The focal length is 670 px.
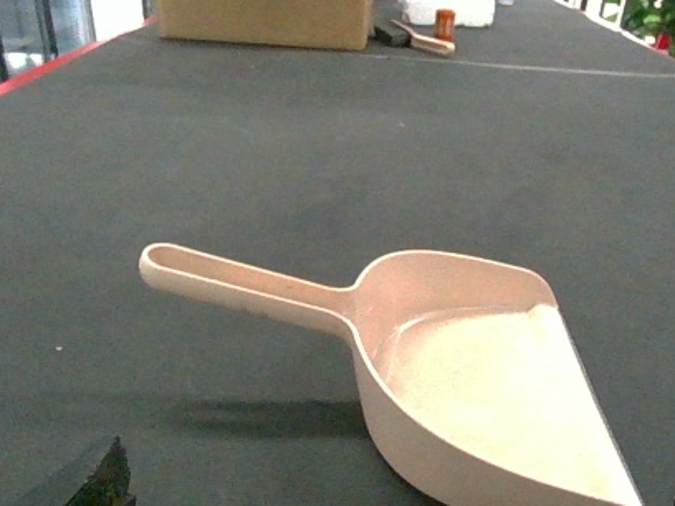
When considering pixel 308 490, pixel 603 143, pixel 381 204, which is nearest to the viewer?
pixel 308 490

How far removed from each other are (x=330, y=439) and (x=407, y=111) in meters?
0.778

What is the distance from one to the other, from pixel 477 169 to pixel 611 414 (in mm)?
471

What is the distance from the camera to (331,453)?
1.227ft

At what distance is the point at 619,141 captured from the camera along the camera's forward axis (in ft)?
3.129

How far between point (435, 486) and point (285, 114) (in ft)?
2.617

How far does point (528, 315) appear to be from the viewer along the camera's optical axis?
509 millimetres

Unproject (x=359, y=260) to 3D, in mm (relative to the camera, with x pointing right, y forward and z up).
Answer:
(20, 596, -7)

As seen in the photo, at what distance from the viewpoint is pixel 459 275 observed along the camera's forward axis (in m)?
0.511

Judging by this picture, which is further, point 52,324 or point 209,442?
point 52,324

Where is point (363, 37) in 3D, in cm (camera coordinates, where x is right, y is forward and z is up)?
(5.9, 153.3, 48.9)

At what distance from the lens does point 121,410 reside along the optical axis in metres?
0.404

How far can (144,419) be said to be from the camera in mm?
398

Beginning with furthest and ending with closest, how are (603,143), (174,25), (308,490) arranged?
(174,25) → (603,143) → (308,490)

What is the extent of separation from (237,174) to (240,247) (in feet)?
0.651

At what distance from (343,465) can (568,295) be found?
0.903ft

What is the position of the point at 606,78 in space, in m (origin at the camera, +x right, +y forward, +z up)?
(0.539, 1.329, 0.351)

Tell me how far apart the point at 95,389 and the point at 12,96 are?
83.0cm

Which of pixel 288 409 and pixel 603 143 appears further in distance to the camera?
pixel 603 143

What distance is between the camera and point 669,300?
0.542 m

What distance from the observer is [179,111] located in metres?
1.054

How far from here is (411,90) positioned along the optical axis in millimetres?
1211

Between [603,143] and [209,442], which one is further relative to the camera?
[603,143]
